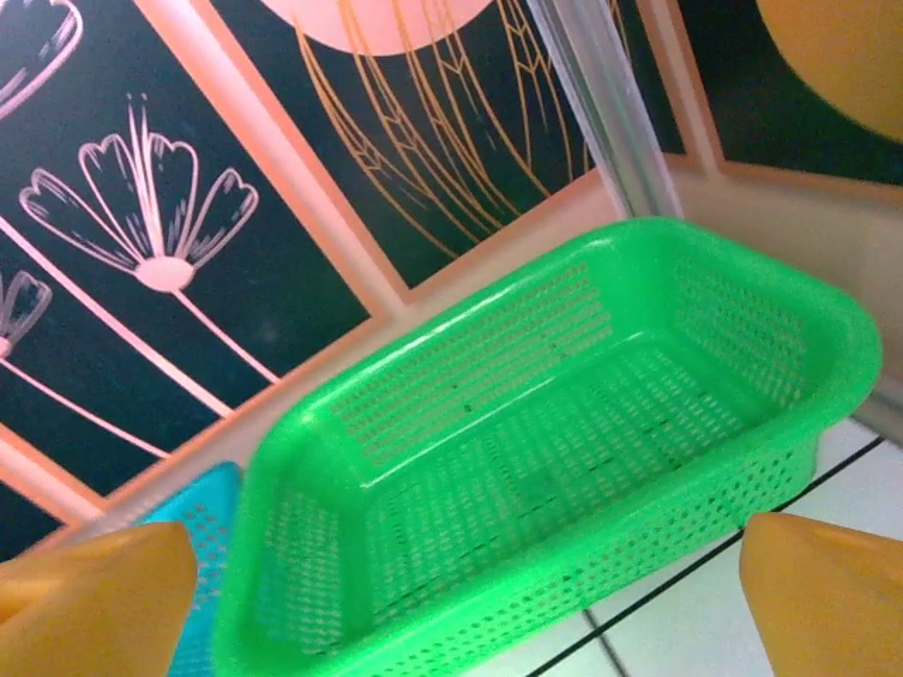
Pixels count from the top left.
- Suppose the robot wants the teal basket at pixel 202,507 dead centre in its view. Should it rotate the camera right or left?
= left
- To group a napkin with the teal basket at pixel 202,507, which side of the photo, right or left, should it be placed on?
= left
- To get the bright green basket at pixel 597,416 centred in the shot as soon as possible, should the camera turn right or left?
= right
